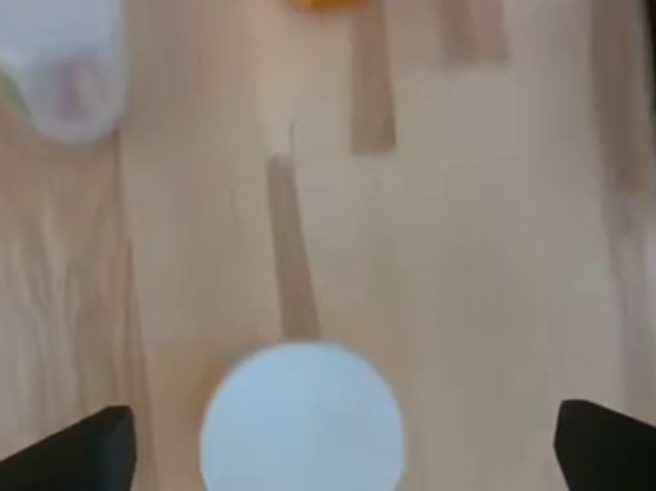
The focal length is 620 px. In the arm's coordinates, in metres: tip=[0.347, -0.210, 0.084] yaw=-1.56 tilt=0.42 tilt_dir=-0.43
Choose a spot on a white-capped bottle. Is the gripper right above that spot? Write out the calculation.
White-capped bottle: at (304, 447)
Going straight down, the gripper lands at: (312, 414)
Offset right in the picture ≈ -0.002 m
Offset up in the picture ≈ -0.007 m
Picture right, in the arm's axes = (cos(yaw), sin(yaw)) = (cos(-1.56), sin(-1.56)) = (0.011, -1.000)
Picture up, in the arm's axes = (-sin(yaw), cos(yaw)) = (1.000, 0.011)
Move = offset right × picture right + offset up × picture up = -0.002 × (0.011, -1.000) + (-0.007) × (1.000, 0.011) = (-0.007, 0.002) m
Target = tip + move = (0.347, -0.210) + (-0.007, 0.002) = (0.340, -0.208) m
Distance to move = √((-0.007)² + 0.002²) = 0.007 m
Lined up (within 0.02 m)? 0.007 < 0.02, so yes
